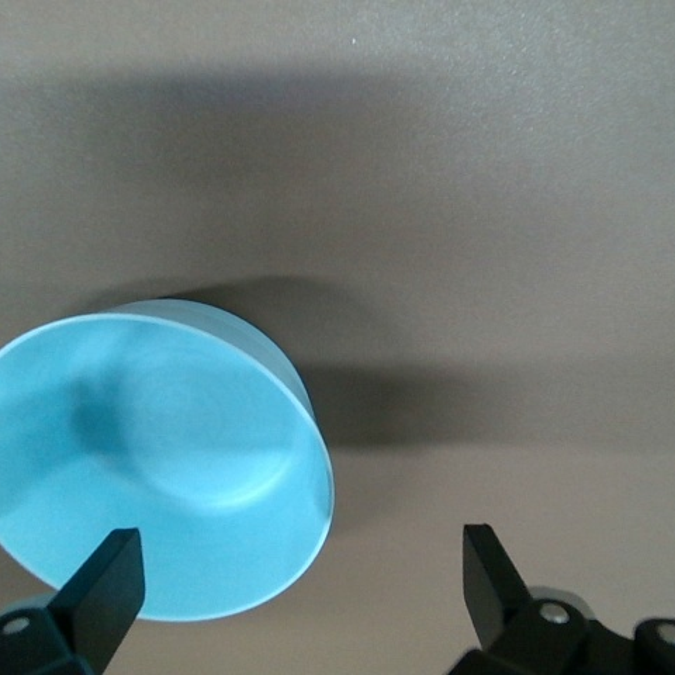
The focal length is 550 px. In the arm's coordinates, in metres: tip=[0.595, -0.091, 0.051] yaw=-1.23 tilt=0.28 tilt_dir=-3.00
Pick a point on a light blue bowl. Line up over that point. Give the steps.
Light blue bowl: at (153, 415)
Going straight down, the gripper lands at: (313, 474)
Error right in the image ≈ -0.065 m
Error up in the image ≈ 0.008 m
Image right, in the arm's axes = (cos(yaw), sin(yaw)) = (cos(-1.23), sin(-1.23)) = (0.334, -0.942)
Image up, in the arm's axes = (-sin(yaw), cos(yaw)) = (0.942, 0.334)
Move = error right * image right + error up * image up = -0.065 * (0.334, -0.942) + 0.008 * (0.942, 0.334) = (-0.014, 0.064) m
New position = tip + move = (0.595, -0.091) + (-0.014, 0.064) = (0.581, -0.027) m
Length of the move = sqrt((-0.014)^2 + 0.064^2) = 0.066 m
Lined up already (within 0.02 m)? 0.066 >= 0.02, so no
